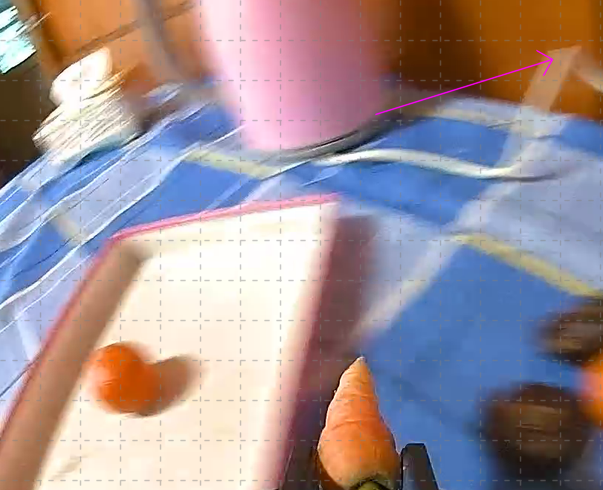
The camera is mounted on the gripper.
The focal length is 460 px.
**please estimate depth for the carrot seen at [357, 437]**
approximately 4.1 inches

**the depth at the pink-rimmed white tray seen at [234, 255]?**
approximately 12.6 inches

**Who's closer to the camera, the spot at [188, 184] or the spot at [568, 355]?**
the spot at [568, 355]

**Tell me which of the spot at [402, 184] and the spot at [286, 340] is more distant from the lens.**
the spot at [402, 184]

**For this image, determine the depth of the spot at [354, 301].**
approximately 10.0 inches

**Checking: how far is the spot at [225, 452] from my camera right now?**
approximately 7.7 inches

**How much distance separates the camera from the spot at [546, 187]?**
approximately 11.5 inches

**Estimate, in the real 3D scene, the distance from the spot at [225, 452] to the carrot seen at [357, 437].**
approximately 4.6 inches

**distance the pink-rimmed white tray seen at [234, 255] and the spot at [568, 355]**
approximately 8.8 inches

